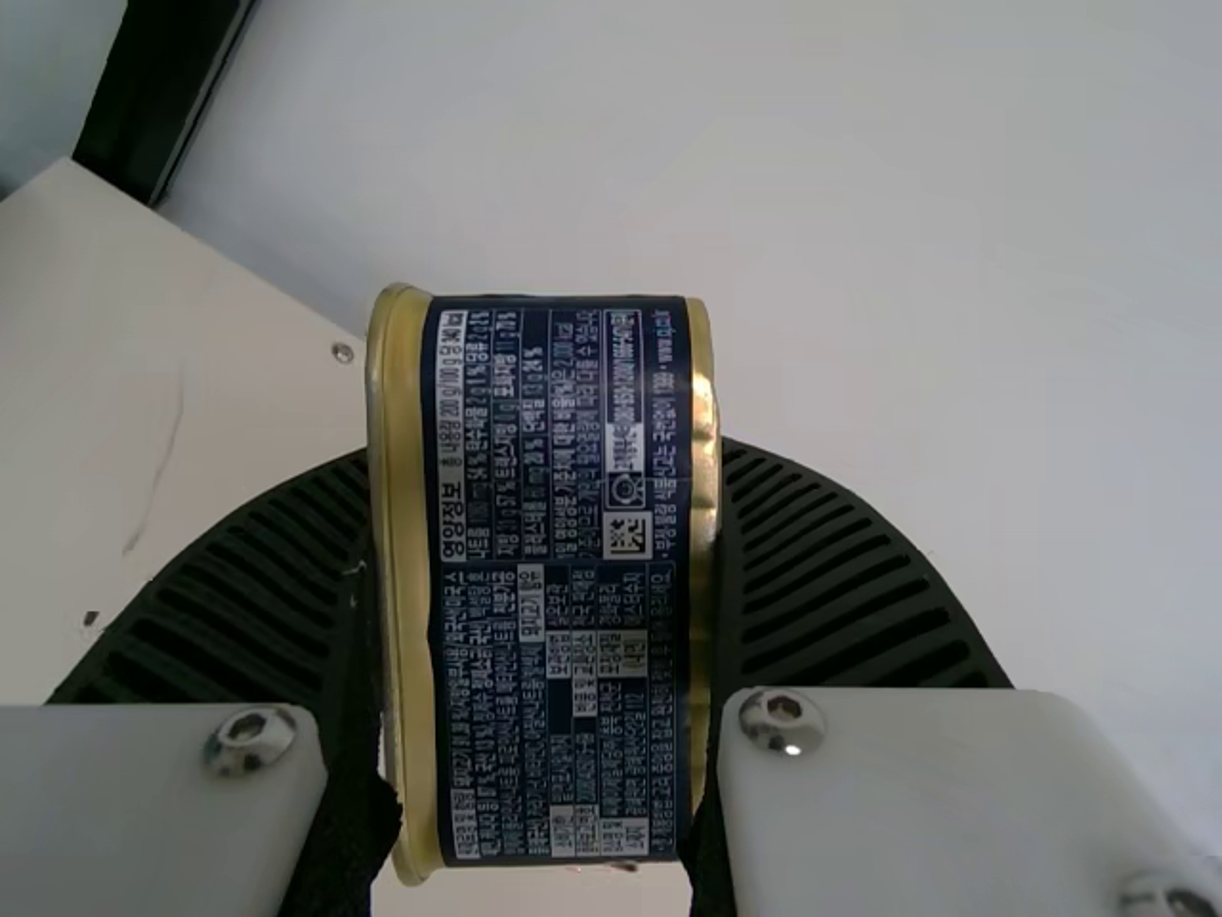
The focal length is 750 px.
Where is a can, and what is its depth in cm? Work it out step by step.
Pixel: (556, 595)
Edge pixels: (537, 297), (566, 861)
Size in the image = √((566 - 537)² + (861 - 297)²) = 565 px
True size ≈ 8.3 cm
Distance from the camera = focal length × true size / size in the image = 750 × 8.3 / 565 = 11.0 cm
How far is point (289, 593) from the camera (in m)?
0.092
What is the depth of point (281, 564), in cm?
9.6
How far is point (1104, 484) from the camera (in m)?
0.547
